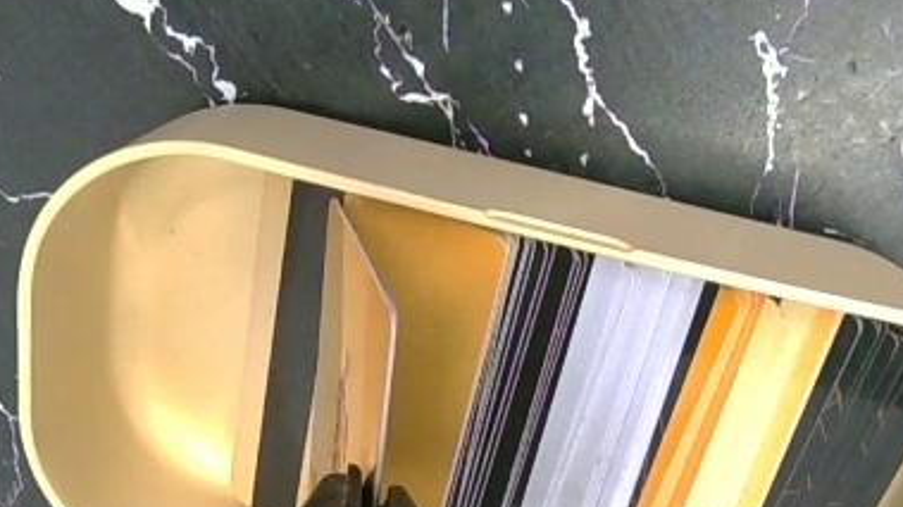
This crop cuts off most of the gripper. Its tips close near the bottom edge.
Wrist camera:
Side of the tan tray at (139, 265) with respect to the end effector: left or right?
left
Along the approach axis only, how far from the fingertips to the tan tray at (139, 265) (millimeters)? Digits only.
73
